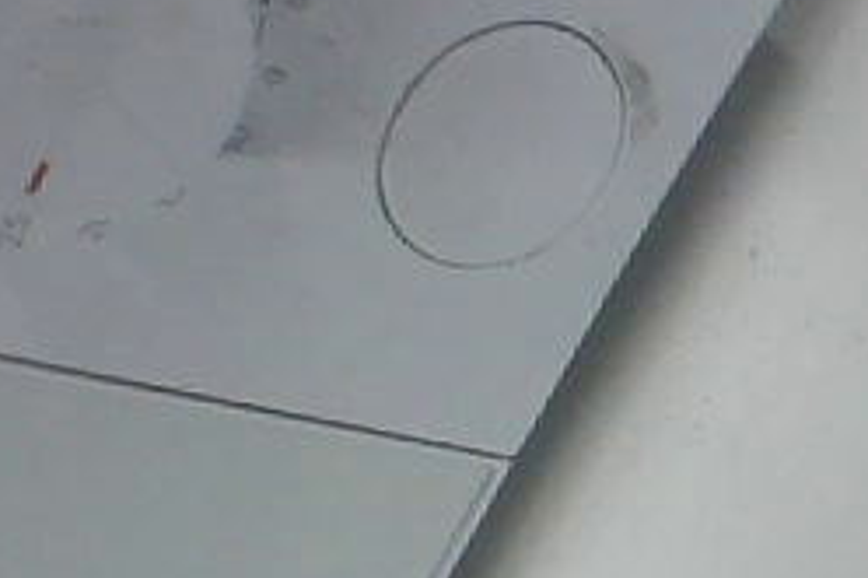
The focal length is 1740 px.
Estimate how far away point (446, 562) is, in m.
0.276
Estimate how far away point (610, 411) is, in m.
0.277
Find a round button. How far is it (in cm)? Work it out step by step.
Pixel: (502, 141)
Edges: (406, 241), (601, 46)
Span in pixels = sqrt((601 - 406)**2 + (241 - 46)**2) = 276 px
True span ~ 3.6 cm
Depth = focal length * true span / span in pixels = 1740 * 3.6 / 276 = 22.7 cm
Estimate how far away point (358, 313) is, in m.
0.240
